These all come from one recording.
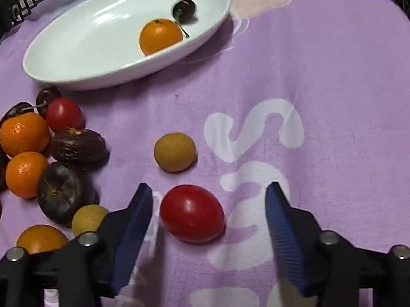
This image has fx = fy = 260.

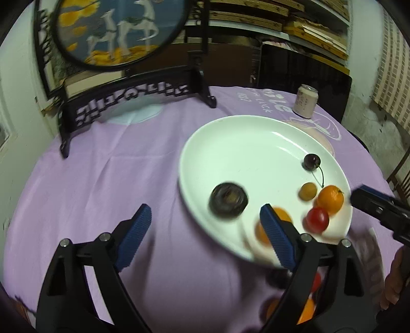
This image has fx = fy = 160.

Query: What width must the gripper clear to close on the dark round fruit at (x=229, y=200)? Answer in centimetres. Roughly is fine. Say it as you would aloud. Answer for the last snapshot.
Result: four centimetres
